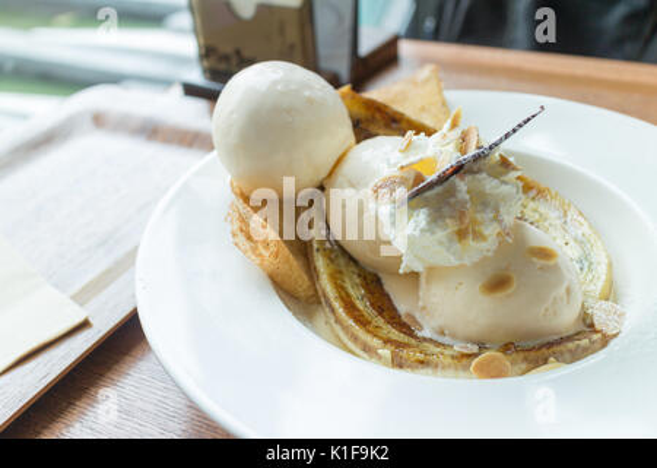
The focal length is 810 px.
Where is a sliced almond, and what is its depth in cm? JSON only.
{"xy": [491, 366], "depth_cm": 28.9}
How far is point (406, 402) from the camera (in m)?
0.268
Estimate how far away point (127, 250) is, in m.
0.393
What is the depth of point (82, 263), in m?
0.385
